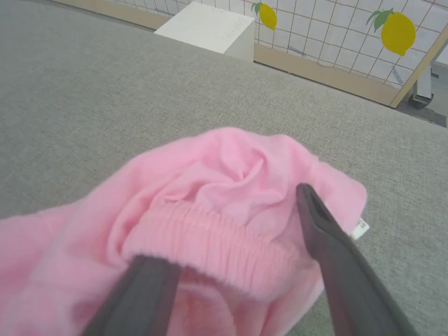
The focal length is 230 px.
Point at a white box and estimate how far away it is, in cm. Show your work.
Location: (208, 27)
Endpoints: (172, 17), (254, 40)
Size in the image = √((254 − 172)² + (40 − 17)²) = 85 px
Physical size ≈ 22.9 cm
Distance from the camera = focal length × physical size / size in the image = 230 × 22.9 / 85 = 62.0 cm
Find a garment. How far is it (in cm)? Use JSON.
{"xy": [193, 206], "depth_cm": 8.9}
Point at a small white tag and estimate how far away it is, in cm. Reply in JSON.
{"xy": [361, 231], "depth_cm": 13.2}
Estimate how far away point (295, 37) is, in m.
0.595
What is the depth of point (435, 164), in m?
0.160
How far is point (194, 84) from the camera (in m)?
0.191
